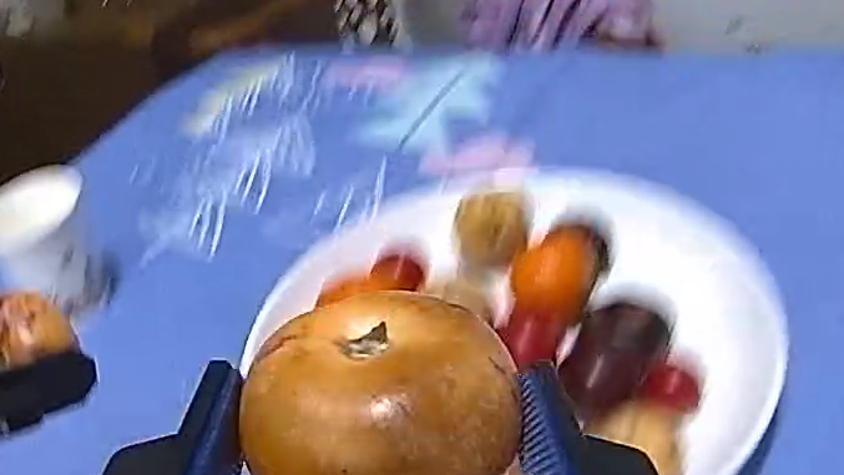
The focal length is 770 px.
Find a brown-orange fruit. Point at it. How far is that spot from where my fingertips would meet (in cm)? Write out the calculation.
Where the fingertips would meet: at (390, 398), depth ≈ 12.9 cm
Brown-orange fruit: at (380, 414), depth ≈ 10.4 cm
Forward = object depth - fingertip depth = 10.4 - 12.9 = -2.5 cm
Right of the fingertips ≈ -0.2 cm
Down from the fingertips ≈ -0.5 cm
Straight-line distance = √(forward² + right² + down²) = √((-2.5)² + (-0.2)² + (-0.5)²) = 2.6 cm
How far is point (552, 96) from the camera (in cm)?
59.3
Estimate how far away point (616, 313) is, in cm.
35.0
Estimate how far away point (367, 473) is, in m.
0.102
